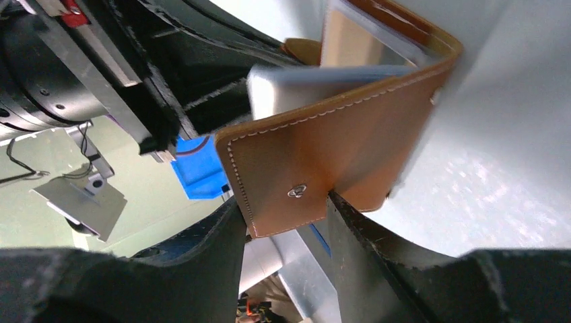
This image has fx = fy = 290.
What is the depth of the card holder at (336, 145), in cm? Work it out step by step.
Physical size ≈ 10.7 cm
Edges: (246, 222), (440, 28)
Apparent size = √((440 − 246)² + (222 − 28)²) = 274 px
Depth = focal length × physical size / apparent size = 290 × 10.7 / 274 = 11.3 cm
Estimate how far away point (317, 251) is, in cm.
33.5
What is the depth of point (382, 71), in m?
0.099
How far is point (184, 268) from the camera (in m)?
0.058
